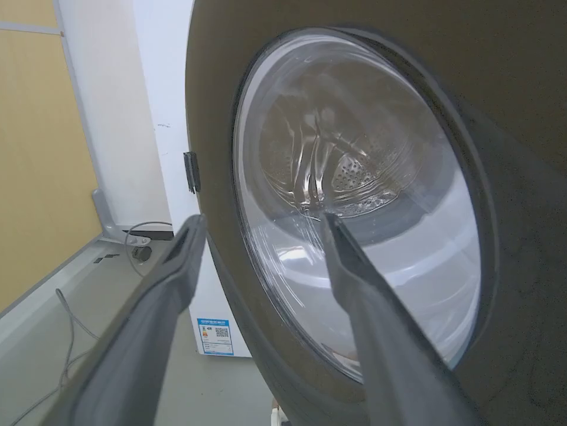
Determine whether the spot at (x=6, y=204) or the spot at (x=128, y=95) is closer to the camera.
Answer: spot at (x=6, y=204)
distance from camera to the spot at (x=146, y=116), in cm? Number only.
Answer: 93.1
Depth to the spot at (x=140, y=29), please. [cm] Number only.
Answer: 36.5
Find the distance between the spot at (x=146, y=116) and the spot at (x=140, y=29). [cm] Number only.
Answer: 63.2
